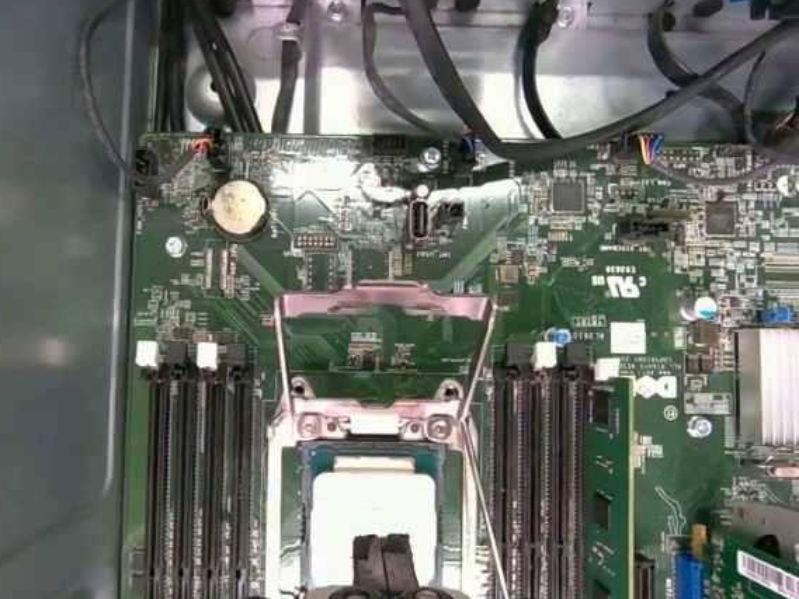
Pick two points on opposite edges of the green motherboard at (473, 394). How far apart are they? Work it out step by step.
Physical size ≈ 23.5 cm
Endpoints: (130, 392), (787, 397)
Size in the image = √((787 - 130)² + (397 - 392)²) = 657 px
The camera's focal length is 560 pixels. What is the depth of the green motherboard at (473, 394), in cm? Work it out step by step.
Distance = focal length × physical size / size in the image = 560 × 23.5 / 657 = 20.0 cm
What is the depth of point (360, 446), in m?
0.20
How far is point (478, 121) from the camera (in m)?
0.18
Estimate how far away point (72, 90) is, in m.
0.17
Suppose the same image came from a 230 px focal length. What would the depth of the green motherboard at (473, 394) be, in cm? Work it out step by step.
Distance = focal length × physical size / size in the image = 230 × 23.5 / 657 = 8.2 cm
